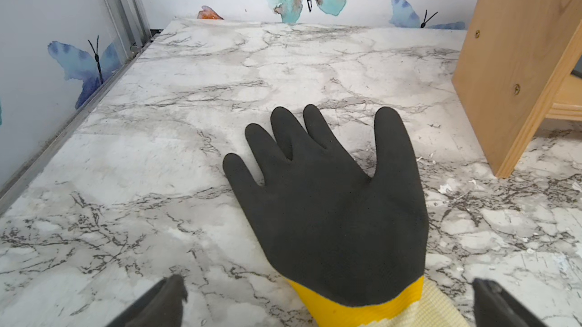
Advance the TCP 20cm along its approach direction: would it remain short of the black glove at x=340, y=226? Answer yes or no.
no

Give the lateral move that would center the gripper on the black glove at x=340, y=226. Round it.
right by 1cm

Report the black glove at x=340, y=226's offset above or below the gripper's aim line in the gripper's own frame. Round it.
down by 6cm

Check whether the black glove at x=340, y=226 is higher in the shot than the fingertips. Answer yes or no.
yes

